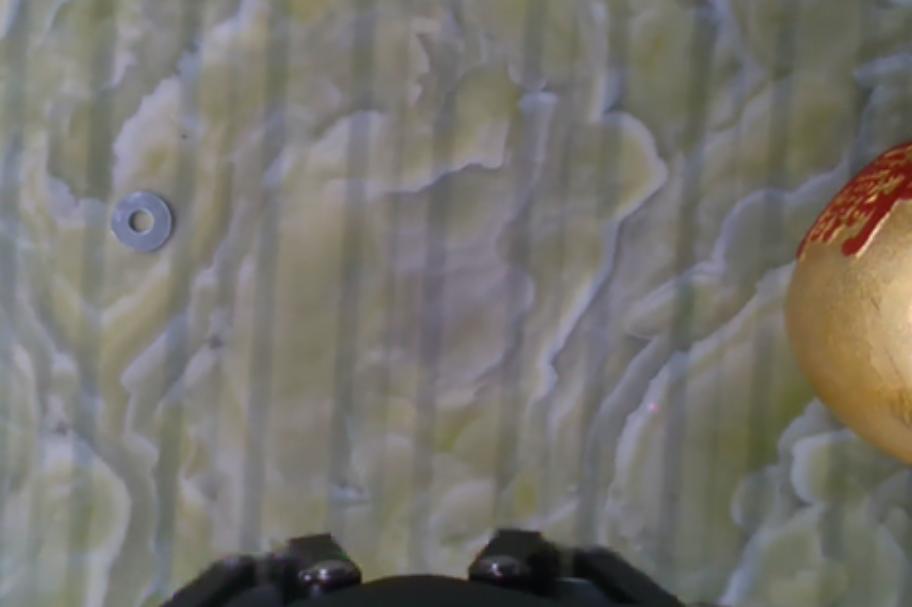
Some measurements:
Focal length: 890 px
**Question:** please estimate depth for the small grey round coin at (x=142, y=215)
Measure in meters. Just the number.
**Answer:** 0.416

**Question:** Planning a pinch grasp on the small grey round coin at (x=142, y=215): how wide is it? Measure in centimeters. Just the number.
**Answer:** 2.8

